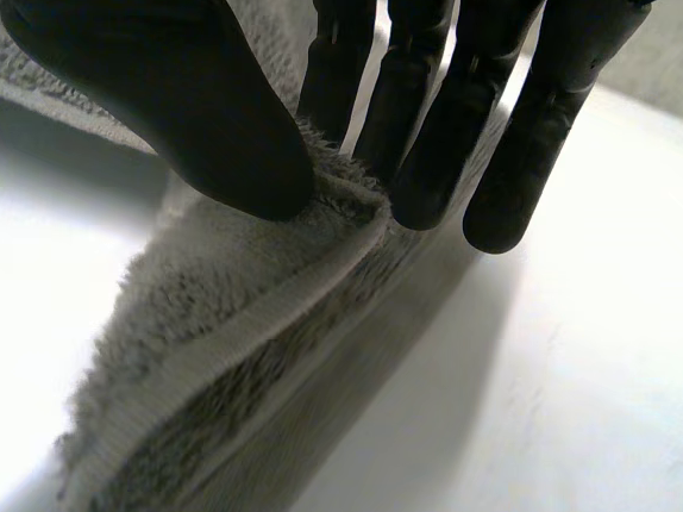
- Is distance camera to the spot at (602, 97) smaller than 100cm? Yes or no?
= Yes.
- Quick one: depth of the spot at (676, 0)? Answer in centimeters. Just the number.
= 49.1
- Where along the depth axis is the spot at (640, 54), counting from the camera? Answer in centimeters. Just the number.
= 52.7
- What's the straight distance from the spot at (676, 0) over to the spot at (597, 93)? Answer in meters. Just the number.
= 0.123
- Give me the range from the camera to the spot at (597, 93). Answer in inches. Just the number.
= 20.4
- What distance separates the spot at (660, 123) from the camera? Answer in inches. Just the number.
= 19.5
